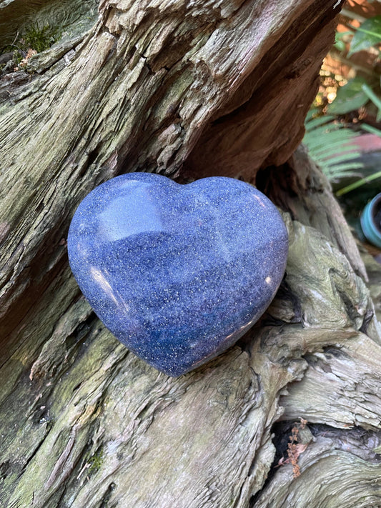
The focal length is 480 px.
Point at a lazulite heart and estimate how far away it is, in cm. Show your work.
Pixel: (177, 263)
Endpoints: (70, 252), (282, 276)
Apparent size = sqrt((282 - 70)**2 + (276 - 252)**2) = 213 px
True size ~ 9.9 cm
Depth = focal length * true size / apparent size = 480 * 9.9 / 213 = 22.3 cm
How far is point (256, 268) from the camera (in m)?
0.23
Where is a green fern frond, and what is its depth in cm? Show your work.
Pixel: (332, 146)
Endpoints: (309, 111), (351, 176)
Apparent size = sqrt((351 - 309)**2 + (176 - 111)**2) = 77 px
True size ~ 7.4 cm
Depth = focal length * true size / apparent size = 480 * 7.4 / 77 = 46.1 cm
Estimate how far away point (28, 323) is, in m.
0.25
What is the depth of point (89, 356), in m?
0.25
